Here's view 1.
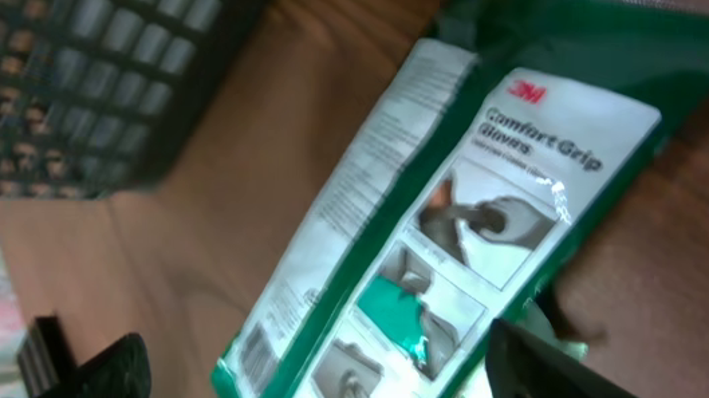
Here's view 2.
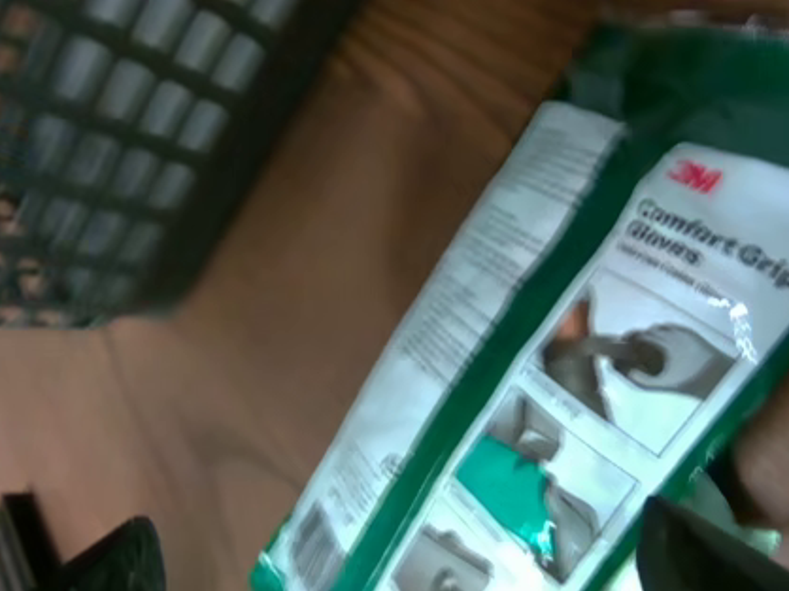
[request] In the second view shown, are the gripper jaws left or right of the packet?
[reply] left
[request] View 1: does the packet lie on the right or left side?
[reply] right
